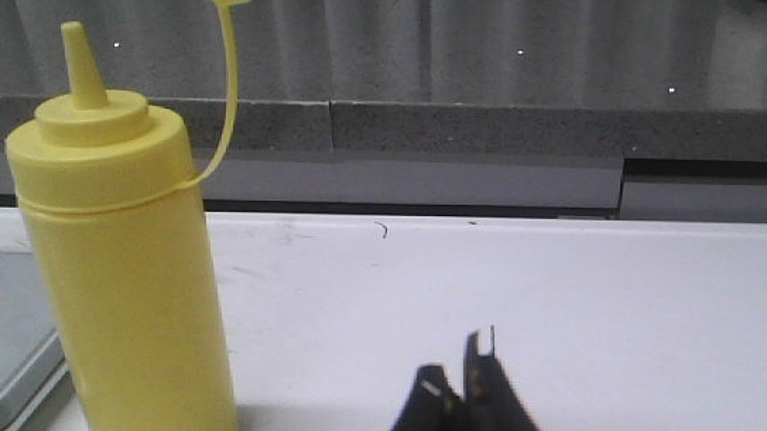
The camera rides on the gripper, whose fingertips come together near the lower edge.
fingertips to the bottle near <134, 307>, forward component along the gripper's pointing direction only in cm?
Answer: About 13.7 cm.
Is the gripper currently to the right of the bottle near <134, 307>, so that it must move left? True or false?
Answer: True.
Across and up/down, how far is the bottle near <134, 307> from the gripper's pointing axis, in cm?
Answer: Left 12.2 cm, down 5.1 cm.
